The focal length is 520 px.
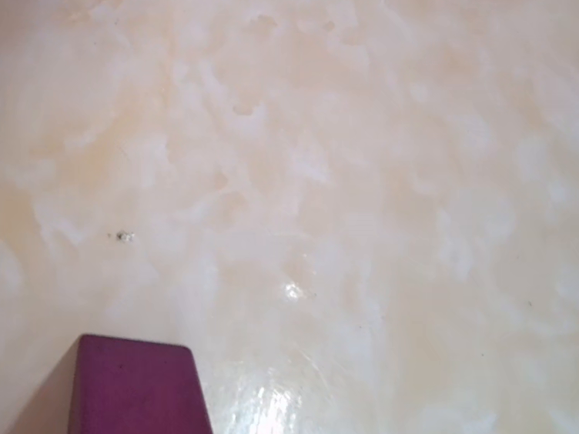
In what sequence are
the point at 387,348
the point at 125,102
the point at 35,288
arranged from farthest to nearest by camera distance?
1. the point at 387,348
2. the point at 125,102
3. the point at 35,288

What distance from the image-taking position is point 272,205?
157mm

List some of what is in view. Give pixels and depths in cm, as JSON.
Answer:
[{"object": "tabletop", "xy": [292, 66], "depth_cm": 17.3}]

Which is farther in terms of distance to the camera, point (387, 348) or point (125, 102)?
point (387, 348)

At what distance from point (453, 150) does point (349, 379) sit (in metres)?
0.09

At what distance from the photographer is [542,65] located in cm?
23.1

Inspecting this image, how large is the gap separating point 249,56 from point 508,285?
0.354 ft

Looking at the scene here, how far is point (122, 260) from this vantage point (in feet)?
0.42

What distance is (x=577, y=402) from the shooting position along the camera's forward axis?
0.19 m

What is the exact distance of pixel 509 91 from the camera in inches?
8.60

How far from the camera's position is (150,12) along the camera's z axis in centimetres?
15.0

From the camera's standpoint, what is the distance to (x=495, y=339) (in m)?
0.18

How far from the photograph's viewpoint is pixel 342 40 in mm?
185

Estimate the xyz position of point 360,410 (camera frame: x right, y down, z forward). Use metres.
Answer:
(0.017, 0.049, 0.155)

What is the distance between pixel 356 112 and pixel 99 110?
8.5cm

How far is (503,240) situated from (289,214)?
7.9 centimetres

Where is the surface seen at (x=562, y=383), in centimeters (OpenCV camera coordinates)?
(7.9, 4.8, 19.4)

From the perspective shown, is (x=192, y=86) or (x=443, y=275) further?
(x=443, y=275)
